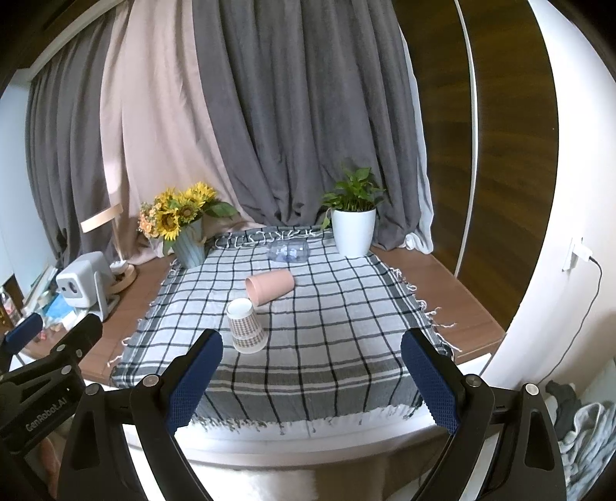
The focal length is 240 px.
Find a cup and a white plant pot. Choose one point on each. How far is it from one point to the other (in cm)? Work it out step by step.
Cup: pixel (268, 286), depth ≈ 54.3 cm
White plant pot: pixel (354, 228), depth ≈ 68.4 cm
Gap across the image ≈ 27.3 cm
Depth gap = 68.4 − 54.3 = 14.1 cm
Straight-line distance = √(gap across the image² + depth gap²) = √(27.3² + 14.1²) = 30.7 cm
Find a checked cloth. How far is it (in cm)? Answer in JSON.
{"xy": [330, 359], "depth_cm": 41.2}
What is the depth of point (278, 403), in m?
0.378
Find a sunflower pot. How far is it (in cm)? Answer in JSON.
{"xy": [189, 246], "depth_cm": 70.7}
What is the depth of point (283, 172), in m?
0.773
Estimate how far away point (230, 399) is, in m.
0.368
